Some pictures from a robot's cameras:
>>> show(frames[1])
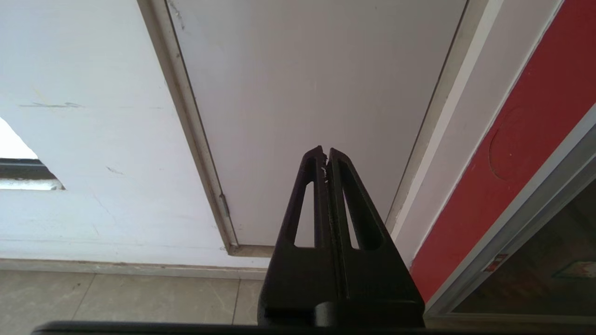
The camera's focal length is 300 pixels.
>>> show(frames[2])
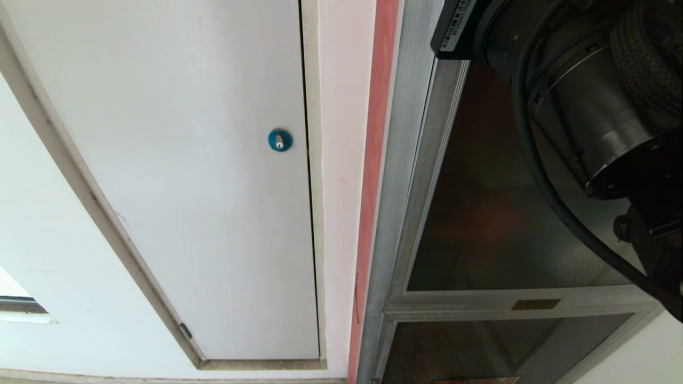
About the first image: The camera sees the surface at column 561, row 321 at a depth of 89.5 cm.
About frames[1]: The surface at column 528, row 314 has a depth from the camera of 88.0 cm.
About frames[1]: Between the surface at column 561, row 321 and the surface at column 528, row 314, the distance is 11.4 cm.
